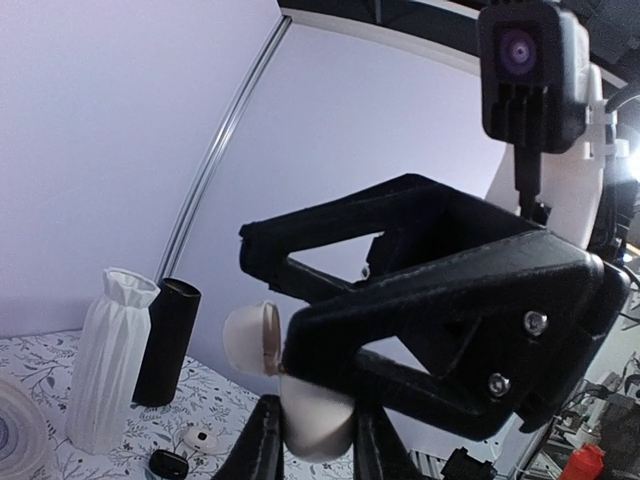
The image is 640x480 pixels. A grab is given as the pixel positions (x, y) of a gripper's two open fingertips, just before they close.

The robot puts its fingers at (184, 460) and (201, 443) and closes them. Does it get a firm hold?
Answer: No

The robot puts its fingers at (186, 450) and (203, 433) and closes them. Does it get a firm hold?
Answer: Yes

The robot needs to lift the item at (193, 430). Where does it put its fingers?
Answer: [[182, 433], [220, 453]]

